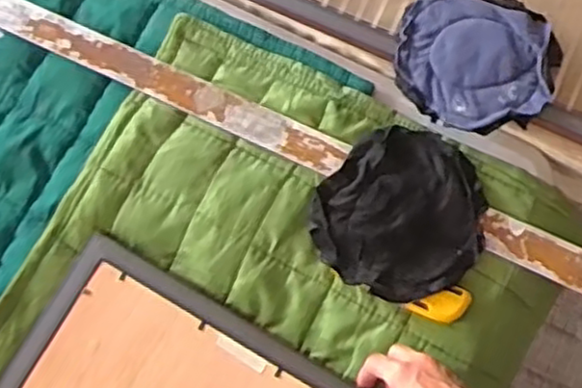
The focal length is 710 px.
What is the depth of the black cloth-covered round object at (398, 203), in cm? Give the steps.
Endpoints: (309, 209), (487, 209)
True size ~ 16.7 cm
Size in the image = 487 - 309 = 178 px
Distance from the camera = focal length * true size / size in the image = 710 * 16.7 / 178 = 66.6 cm
